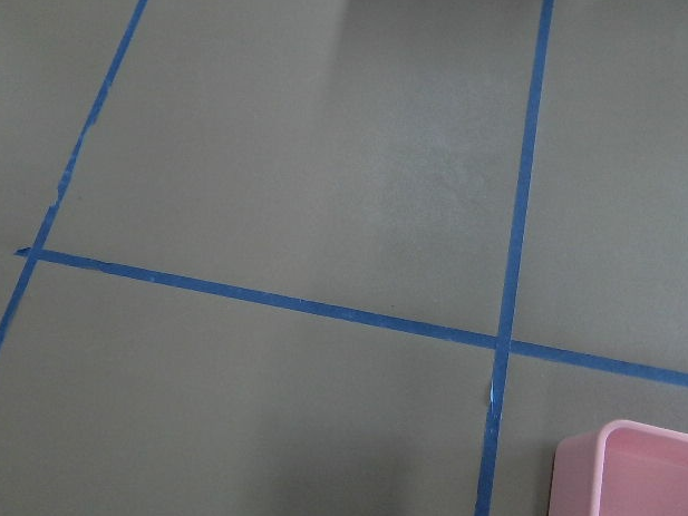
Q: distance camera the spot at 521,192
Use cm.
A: approx. 43.1 centimetres
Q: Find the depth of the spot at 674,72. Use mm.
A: approx. 454 millimetres
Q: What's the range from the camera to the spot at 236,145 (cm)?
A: approx. 46.8 centimetres
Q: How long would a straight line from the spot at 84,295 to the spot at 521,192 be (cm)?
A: approx. 37.7 centimetres
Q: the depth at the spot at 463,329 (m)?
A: approx. 0.399 metres
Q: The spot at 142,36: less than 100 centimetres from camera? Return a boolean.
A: true
